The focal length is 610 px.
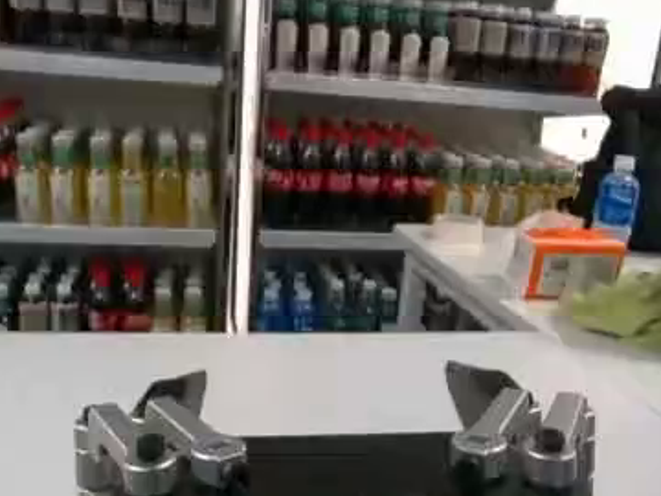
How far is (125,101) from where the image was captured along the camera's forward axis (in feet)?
5.25

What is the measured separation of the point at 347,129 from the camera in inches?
58.57

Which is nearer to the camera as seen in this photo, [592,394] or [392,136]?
[592,394]

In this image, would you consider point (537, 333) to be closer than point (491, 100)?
Yes

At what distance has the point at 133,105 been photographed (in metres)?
1.61

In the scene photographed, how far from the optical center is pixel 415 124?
1768 millimetres

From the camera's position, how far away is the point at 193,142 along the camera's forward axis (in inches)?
53.35

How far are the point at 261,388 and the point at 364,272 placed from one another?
108.2 cm

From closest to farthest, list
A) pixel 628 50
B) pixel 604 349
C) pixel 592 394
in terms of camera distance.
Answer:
1. pixel 592 394
2. pixel 604 349
3. pixel 628 50

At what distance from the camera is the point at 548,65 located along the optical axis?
1.52m

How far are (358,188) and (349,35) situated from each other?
347 mm

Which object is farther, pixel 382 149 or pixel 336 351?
pixel 382 149

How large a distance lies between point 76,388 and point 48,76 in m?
1.25

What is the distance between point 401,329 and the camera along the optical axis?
1.35 m

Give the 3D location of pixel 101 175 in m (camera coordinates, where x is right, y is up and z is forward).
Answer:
(-0.501, 0.158, 1.315)

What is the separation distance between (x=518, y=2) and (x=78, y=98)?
4.141 ft

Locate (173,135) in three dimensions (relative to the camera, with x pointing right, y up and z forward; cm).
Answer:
(-36.6, 26.1, 140.5)

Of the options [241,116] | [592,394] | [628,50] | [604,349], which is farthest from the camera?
[628,50]

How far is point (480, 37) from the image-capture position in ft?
4.79

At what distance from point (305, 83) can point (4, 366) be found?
959 millimetres

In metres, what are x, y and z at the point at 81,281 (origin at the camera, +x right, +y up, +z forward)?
(-0.594, -0.081, 1.430)

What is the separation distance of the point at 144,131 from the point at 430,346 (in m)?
1.00

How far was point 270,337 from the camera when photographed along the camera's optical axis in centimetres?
67.1
